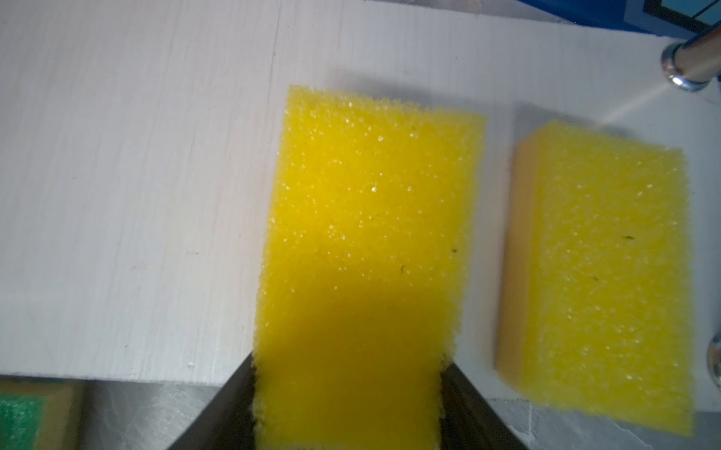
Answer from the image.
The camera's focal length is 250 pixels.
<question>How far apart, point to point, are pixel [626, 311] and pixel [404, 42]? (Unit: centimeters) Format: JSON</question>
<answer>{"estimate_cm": 16.1}</answer>
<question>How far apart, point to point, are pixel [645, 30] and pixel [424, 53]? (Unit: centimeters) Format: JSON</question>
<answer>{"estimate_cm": 27.6}</answer>
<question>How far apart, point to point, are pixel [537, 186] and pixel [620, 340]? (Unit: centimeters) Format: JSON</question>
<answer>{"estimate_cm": 6.6}</answer>
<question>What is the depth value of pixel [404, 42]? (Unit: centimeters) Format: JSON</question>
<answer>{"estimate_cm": 14.6}</answer>
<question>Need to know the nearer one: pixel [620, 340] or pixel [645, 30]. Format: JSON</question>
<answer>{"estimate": "pixel [620, 340]"}</answer>
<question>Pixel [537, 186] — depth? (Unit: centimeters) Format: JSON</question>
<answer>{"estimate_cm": 11.5}</answer>
